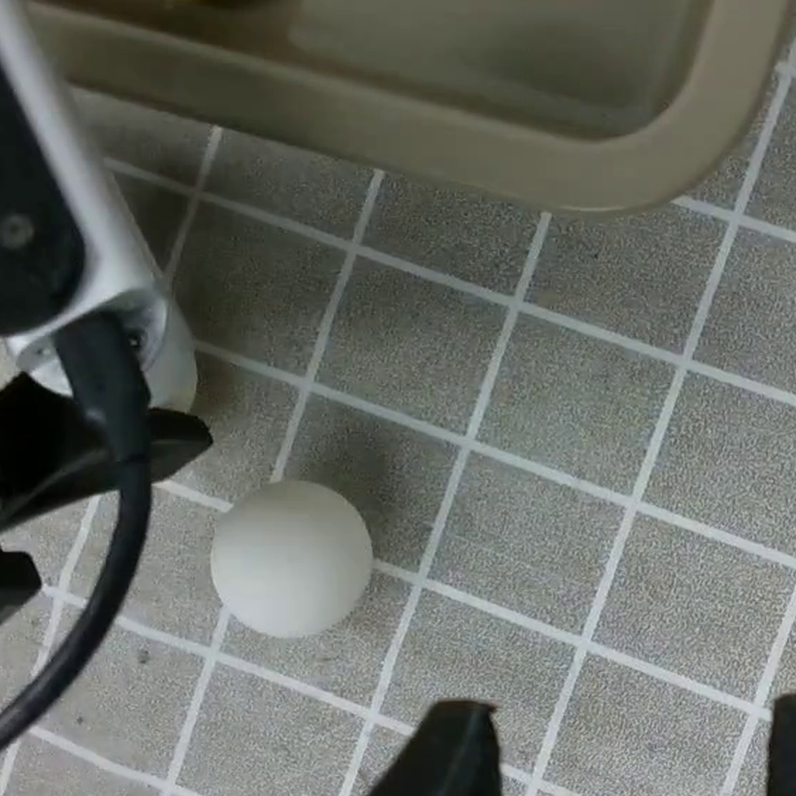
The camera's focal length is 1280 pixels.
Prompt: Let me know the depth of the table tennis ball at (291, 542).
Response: 0.328 metres

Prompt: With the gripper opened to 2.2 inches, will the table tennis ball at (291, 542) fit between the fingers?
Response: yes

